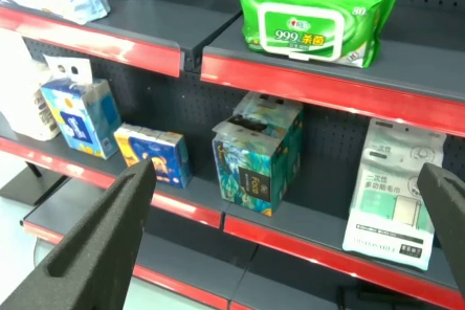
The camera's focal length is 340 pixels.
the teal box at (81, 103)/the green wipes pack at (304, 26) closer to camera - the green wipes pack
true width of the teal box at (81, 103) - 14.8 cm
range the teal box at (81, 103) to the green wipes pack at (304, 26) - 55.6 cm
